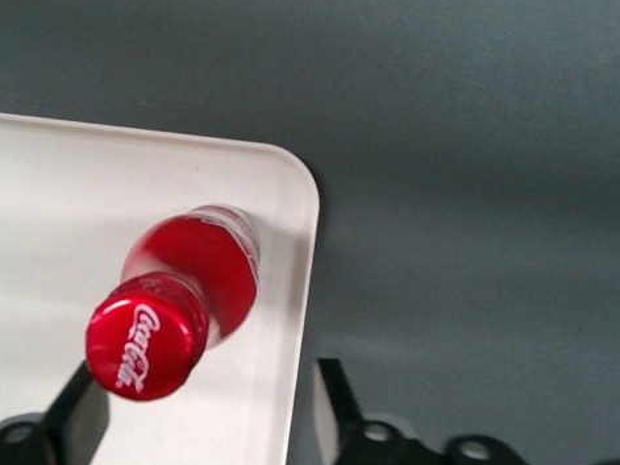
how far apart the bottle at (184, 294) and the red cap at (146, 331)
[m] Just the number.
Answer:
0.014
How wide does the hand have to open to take the red cap? [m] Just the number.
Answer:
0.027
How far away from the viewer does the bottle sit? [m] Just the number.
Answer:
0.128
Quick one: depth of the red cap? [m] Just the number.
Answer:
0.120
